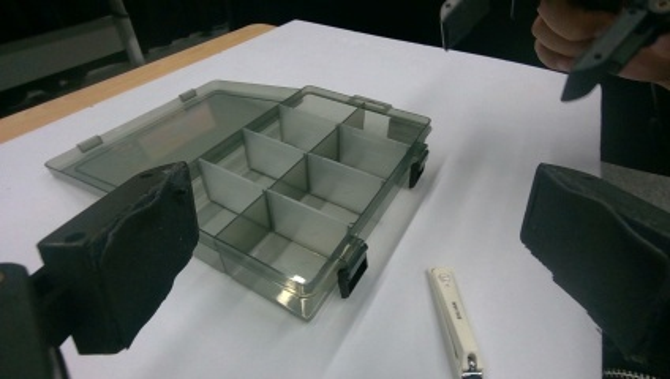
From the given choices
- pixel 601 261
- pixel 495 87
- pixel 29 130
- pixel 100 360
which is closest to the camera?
pixel 601 261

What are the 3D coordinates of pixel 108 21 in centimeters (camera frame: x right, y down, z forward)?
(-107.6, -80.3, 162.0)

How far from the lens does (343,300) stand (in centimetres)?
21.0

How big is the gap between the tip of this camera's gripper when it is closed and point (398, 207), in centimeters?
16.6

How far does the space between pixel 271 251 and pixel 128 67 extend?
77.29 inches

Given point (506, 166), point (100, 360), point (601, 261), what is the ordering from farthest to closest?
point (506, 166), point (100, 360), point (601, 261)

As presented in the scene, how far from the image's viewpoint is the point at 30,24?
1566mm

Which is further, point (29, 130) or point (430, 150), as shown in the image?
point (29, 130)

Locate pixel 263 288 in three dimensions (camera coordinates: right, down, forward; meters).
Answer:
(-0.041, 0.058, 0.201)

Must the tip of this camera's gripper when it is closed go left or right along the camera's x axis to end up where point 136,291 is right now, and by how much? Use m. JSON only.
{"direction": "left", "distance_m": 0.048}

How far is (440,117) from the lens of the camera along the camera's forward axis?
386 mm

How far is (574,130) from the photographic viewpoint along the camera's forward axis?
372 mm

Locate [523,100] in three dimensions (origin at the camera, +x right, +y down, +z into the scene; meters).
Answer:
(0.239, -0.112, 0.427)

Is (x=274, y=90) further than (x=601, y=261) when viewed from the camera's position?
Yes

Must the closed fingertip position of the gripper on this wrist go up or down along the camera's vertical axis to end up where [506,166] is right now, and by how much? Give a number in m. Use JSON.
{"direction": "up", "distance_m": 0.028}

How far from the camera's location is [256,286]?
0.204 m

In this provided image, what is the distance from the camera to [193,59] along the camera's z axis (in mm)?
531

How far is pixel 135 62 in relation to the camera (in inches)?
68.20

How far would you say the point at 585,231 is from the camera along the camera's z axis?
6.8cm

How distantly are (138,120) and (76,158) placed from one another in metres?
0.068

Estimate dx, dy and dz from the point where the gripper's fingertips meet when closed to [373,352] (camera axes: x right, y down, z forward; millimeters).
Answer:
(11, 83, 74)

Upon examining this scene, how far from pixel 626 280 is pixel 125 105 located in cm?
45.5

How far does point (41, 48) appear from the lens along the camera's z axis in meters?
1.481

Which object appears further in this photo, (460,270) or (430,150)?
(430,150)

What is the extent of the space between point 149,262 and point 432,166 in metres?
0.280

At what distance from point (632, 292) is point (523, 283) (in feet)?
0.602

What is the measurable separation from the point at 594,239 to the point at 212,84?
0.435m
